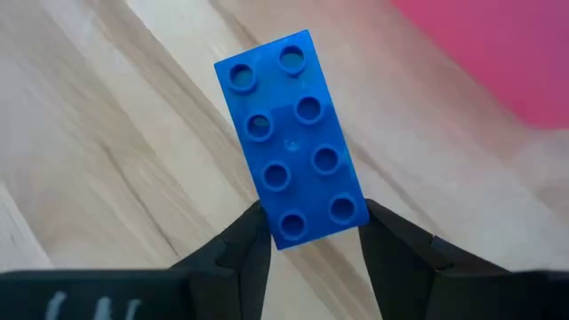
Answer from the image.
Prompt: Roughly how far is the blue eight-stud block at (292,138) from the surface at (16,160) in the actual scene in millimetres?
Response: approximately 209mm

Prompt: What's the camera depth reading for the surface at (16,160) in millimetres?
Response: approximately 192mm

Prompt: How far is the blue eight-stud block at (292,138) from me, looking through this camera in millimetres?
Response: approximately 92mm

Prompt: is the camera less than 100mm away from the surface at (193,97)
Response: no

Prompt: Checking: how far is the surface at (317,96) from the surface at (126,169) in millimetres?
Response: approximately 143mm

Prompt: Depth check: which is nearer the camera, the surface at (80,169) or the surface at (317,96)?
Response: the surface at (317,96)

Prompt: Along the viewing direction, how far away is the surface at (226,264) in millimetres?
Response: approximately 60mm

